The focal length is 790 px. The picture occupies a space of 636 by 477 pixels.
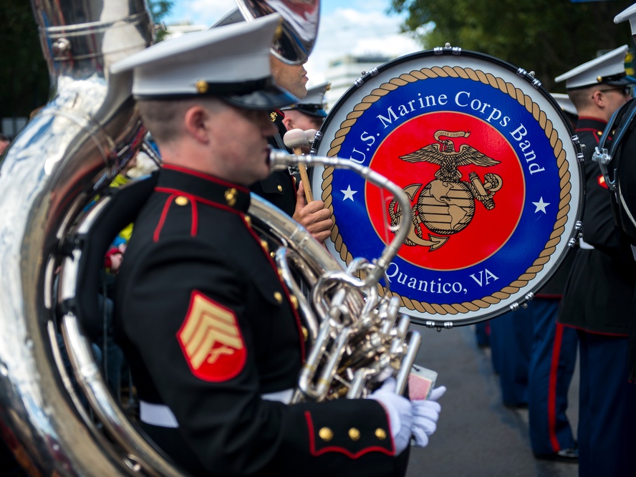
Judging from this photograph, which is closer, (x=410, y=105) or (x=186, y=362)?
(x=186, y=362)

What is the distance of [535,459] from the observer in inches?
189

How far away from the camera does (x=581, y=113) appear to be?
487 cm

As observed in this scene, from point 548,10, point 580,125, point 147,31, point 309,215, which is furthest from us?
point 548,10

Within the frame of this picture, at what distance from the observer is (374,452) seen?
174 centimetres

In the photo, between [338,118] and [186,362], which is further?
[338,118]

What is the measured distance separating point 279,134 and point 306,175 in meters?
0.63

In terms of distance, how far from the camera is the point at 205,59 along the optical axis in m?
1.69

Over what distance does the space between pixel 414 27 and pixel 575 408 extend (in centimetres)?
1938

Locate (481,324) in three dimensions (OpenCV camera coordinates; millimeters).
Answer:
(1577, 832, 7630)

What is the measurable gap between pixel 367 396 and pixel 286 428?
0.30 meters

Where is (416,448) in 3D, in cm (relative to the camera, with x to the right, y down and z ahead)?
(62, 133, 502)

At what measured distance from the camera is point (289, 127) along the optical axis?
4.84m

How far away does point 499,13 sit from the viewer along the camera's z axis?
18773 mm

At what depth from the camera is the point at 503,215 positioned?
271 centimetres

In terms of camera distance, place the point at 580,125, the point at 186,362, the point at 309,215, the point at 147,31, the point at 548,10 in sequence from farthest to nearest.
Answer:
the point at 548,10
the point at 580,125
the point at 309,215
the point at 147,31
the point at 186,362

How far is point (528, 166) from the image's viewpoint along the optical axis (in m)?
2.68

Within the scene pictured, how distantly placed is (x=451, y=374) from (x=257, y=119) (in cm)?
546

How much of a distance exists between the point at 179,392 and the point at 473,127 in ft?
5.09

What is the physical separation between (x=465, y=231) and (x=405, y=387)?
945 mm

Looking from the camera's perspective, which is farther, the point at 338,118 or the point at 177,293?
the point at 338,118

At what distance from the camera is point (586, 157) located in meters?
4.41

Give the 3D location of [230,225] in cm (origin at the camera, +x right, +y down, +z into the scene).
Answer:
(-20, -3, 178)
